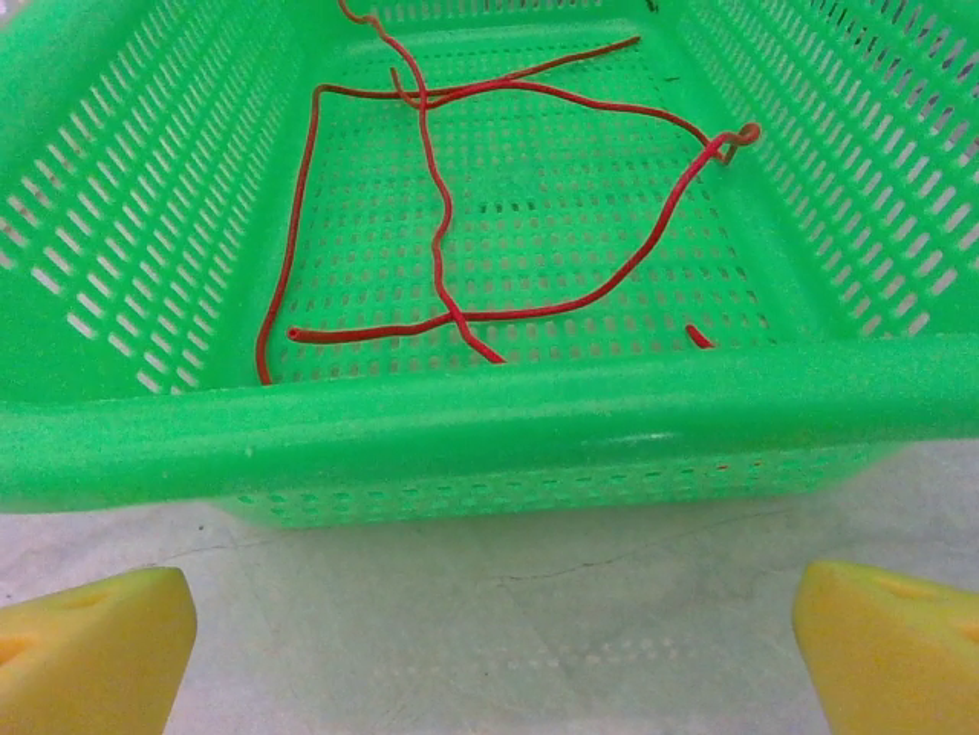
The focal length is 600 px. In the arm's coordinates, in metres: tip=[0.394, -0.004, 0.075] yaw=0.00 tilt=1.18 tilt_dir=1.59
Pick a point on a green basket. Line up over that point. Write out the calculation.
Green basket: at (820, 256)
Where the gripper would land: (505, 696)
Gap right in the image ≈ 0.111 m
Gap up in the image ≈ 0.127 m
Image right, in the arm's axes = (cos(yaw), sin(yaw)) = (cos(0.00), sin(0.00)) = (1.000, 0.000)
Image up, in the arm's axes = (-sin(yaw), cos(yaw)) = (0.000, 1.000)
Move = gap right · image right + gap up · image up = 0.111 · (1.000, 0.000) + 0.127 · (0.000, 1.000) = (0.111, 0.127) m
New position = tip + move = (0.394, -0.004) + (0.111, 0.127) = (0.505, 0.123) m
Length of the move = √(0.111² + 0.127²) = 0.169 m
Lined up before the move (within 0.02 m)? 0.169 ≥ 0.02, so no
